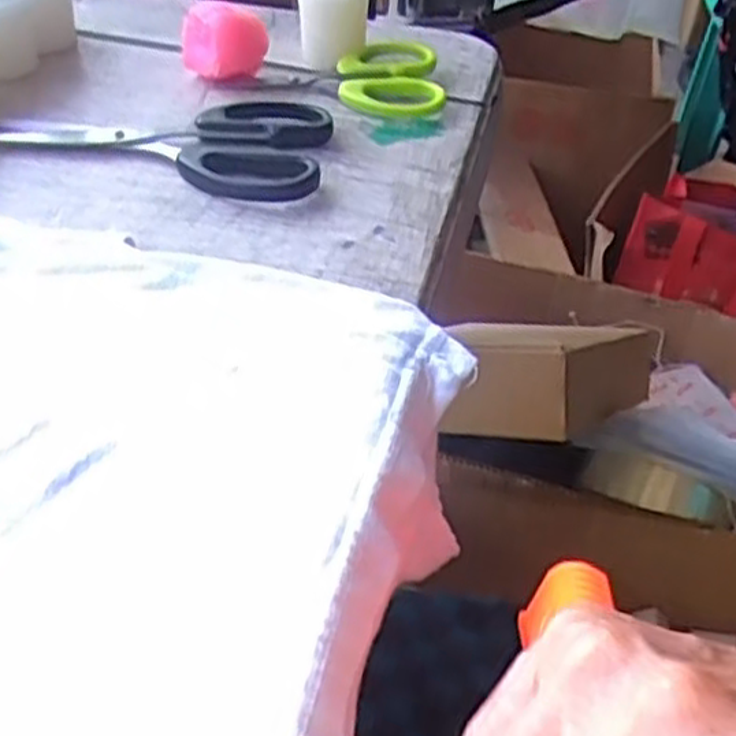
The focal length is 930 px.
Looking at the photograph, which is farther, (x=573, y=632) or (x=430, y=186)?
(x=430, y=186)

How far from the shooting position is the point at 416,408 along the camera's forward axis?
1.030ft

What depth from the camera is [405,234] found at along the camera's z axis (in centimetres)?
39.0

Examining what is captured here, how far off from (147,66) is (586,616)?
0.413 meters

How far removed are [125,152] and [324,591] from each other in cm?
25.9

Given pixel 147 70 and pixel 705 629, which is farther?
pixel 705 629

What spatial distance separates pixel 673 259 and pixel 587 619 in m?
0.952

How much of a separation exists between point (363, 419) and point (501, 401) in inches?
18.47

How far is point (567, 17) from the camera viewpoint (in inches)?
54.95

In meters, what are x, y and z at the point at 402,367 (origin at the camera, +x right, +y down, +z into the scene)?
(0.012, 0.000, 0.322)

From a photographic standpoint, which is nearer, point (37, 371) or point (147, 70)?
point (37, 371)

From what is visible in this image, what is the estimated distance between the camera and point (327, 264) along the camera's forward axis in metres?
0.369

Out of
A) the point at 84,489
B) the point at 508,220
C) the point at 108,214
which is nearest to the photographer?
the point at 84,489

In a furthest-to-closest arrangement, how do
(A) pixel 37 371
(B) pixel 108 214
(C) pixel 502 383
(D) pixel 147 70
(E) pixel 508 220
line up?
(E) pixel 508 220 > (C) pixel 502 383 > (D) pixel 147 70 > (B) pixel 108 214 > (A) pixel 37 371

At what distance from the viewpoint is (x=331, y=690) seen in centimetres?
23.0

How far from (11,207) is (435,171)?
187mm

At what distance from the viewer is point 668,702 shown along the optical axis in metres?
0.176

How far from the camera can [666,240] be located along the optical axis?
3.570 feet

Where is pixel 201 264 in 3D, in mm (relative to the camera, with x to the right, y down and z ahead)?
(-61, -38, 344)

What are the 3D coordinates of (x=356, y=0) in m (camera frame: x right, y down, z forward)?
(-0.006, -0.200, 0.507)

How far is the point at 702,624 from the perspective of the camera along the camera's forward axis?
2.848ft

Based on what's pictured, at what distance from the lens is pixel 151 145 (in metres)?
0.428

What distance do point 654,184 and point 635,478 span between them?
0.643 m
